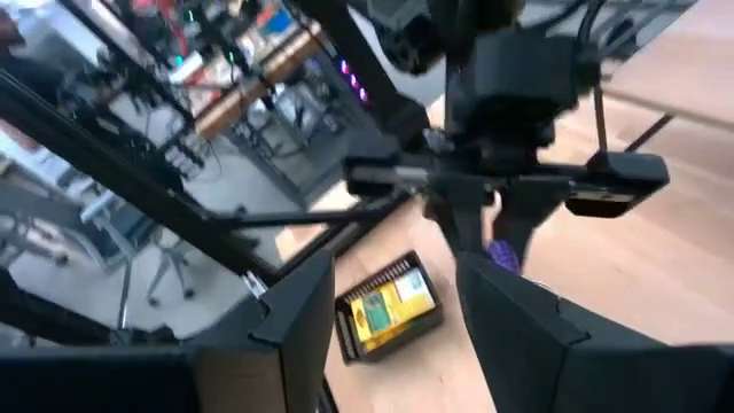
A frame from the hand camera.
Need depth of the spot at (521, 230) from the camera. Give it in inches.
That's 8.8 in.

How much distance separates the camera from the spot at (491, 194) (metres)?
Somewhere near 0.240 m.

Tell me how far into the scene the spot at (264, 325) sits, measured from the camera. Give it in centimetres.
6.4 cm.

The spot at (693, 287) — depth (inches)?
It's 15.6 in away.

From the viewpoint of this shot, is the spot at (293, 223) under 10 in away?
No.

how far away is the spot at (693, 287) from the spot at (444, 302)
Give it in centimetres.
They're about 28.2 cm apart.

